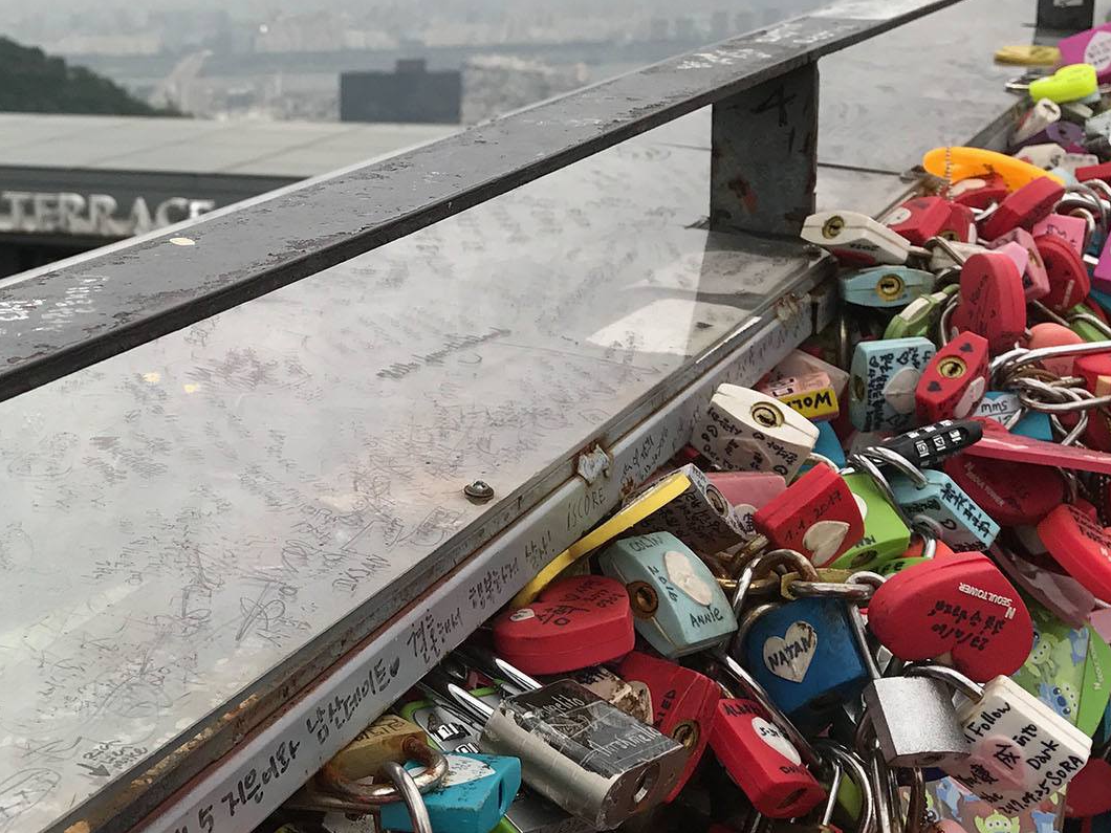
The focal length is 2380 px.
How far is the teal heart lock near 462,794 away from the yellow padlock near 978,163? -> about 29.1 inches
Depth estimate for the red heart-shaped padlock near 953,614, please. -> about 28.4 inches
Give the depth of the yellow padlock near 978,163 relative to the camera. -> about 49.5 inches
